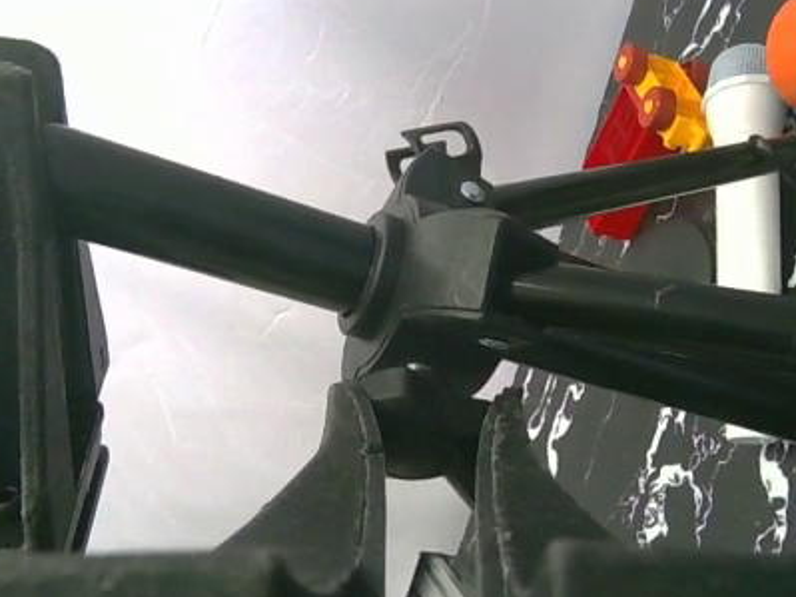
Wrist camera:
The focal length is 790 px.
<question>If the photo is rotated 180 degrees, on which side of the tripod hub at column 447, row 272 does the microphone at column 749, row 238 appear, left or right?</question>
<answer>left</answer>
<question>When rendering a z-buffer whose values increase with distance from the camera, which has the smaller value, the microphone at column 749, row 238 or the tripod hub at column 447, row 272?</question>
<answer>the tripod hub</answer>
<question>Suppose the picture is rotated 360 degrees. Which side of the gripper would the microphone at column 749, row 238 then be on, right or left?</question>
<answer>right</answer>
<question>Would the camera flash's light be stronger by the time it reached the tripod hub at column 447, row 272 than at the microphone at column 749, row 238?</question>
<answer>yes</answer>
